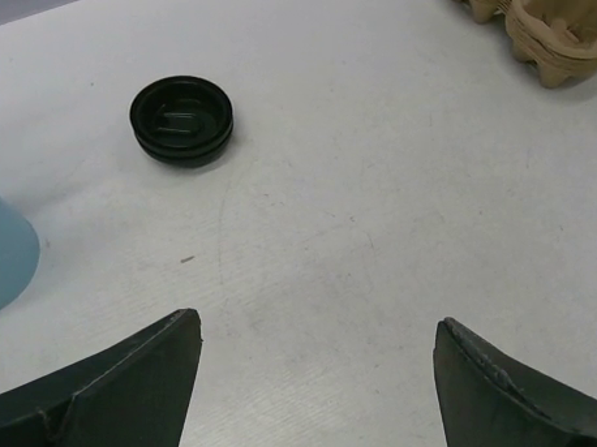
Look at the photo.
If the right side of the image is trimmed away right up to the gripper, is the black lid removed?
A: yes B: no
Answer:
B
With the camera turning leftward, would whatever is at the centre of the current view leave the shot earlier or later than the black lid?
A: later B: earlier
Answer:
B
